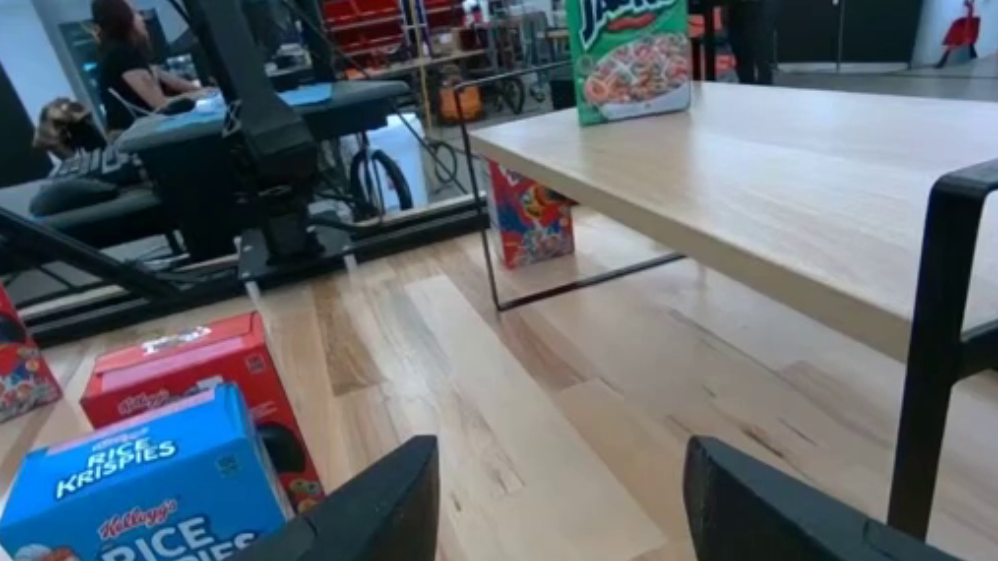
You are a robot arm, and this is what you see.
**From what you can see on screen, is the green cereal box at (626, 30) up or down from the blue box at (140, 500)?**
up

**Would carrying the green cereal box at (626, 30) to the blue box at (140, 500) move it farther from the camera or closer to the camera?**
closer

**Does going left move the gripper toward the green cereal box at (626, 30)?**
no

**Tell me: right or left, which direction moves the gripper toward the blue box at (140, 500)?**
left

